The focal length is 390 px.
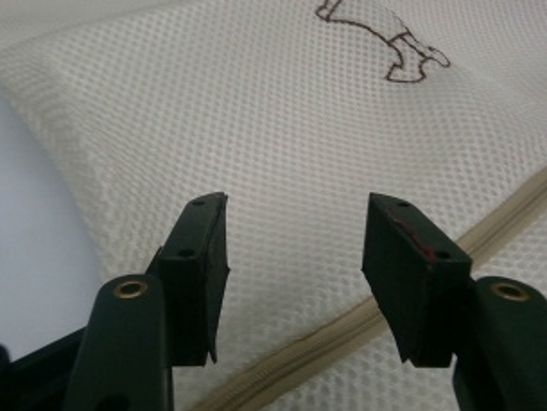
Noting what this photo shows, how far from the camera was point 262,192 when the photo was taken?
167mm

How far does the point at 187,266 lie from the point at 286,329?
51mm

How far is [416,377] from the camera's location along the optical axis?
0.102m

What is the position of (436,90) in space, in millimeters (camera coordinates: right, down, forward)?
(86, -61, 208)

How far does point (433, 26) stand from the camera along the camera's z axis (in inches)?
9.78

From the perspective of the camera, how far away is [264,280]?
132 millimetres

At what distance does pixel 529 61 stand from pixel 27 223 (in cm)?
27.9

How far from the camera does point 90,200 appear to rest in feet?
0.480

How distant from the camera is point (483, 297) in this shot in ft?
0.222

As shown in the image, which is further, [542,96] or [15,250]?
[542,96]

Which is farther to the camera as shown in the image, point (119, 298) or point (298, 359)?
point (298, 359)

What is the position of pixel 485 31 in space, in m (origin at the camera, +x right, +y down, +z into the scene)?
(0.134, -0.110, 0.249)

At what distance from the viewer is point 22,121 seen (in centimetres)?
18.2

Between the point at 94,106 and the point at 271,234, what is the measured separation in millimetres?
103

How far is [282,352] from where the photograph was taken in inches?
4.17

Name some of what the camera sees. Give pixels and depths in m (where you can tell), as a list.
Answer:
- mesh (239, 106)
- zipper (528, 212): 0.164 m

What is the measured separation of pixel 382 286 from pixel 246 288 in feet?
0.168

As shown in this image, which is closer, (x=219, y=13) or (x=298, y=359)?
(x=298, y=359)
